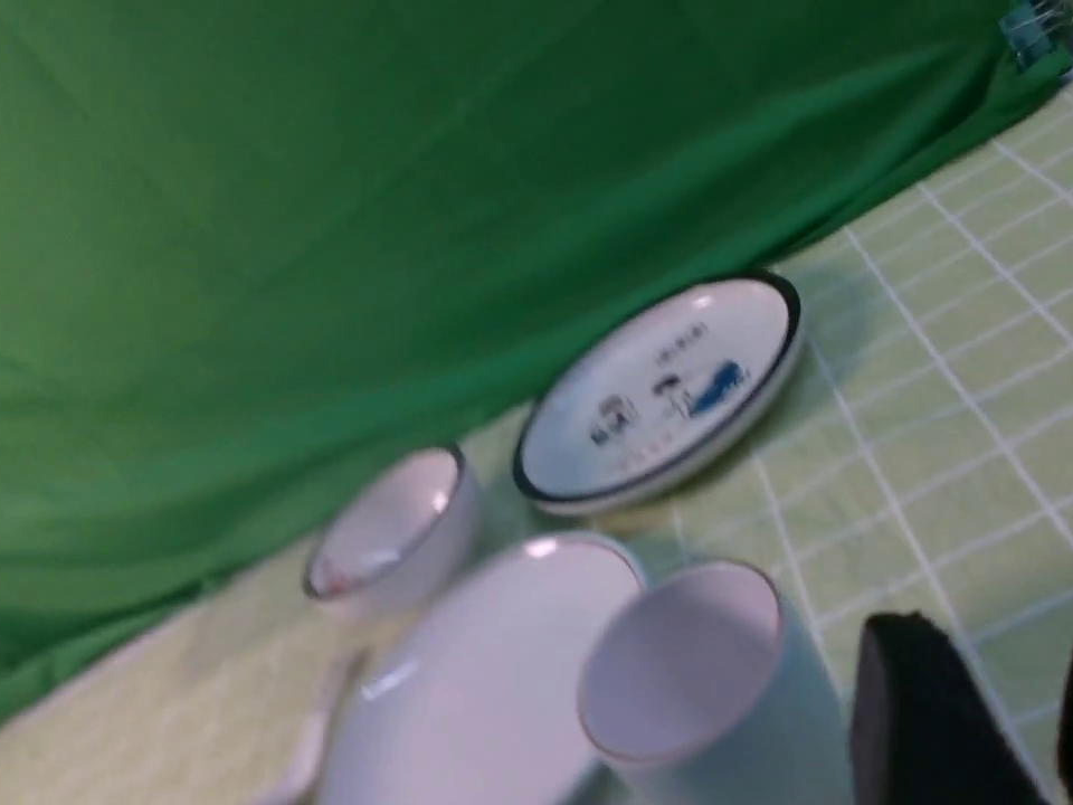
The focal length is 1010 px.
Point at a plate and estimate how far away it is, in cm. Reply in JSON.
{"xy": [656, 400], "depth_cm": 60.6}
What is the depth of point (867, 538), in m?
0.419
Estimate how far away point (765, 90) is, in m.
0.627
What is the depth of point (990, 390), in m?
0.445
